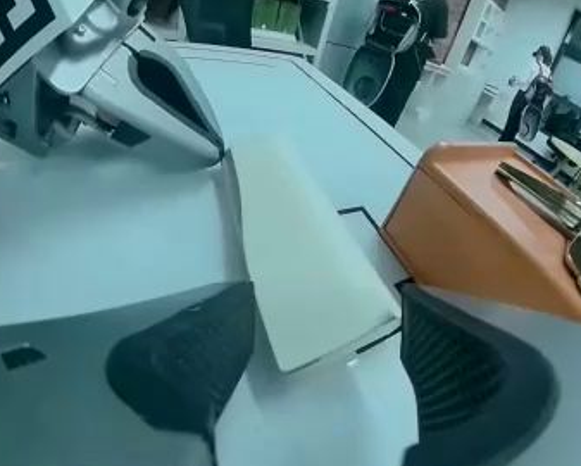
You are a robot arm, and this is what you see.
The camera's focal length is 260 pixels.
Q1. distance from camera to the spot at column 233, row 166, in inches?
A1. around 7 inches

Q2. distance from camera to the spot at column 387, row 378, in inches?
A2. around 5 inches

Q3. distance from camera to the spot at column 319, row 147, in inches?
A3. around 11 inches

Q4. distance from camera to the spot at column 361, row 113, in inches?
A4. around 14 inches

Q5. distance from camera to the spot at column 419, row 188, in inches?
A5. around 6 inches

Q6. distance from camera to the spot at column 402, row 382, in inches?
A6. around 5 inches

